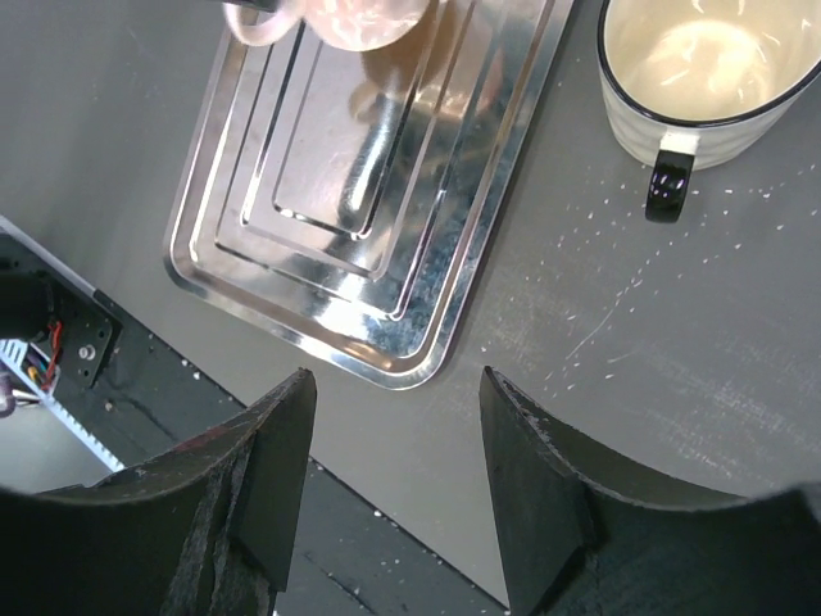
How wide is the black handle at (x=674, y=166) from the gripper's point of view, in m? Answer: Around 0.015 m
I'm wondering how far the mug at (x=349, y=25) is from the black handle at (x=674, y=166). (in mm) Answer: Around 198 mm
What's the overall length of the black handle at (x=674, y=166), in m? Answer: Around 0.031 m
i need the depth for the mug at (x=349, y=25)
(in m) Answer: Around 0.291 m
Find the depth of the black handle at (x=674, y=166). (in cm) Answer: Around 21.2 cm
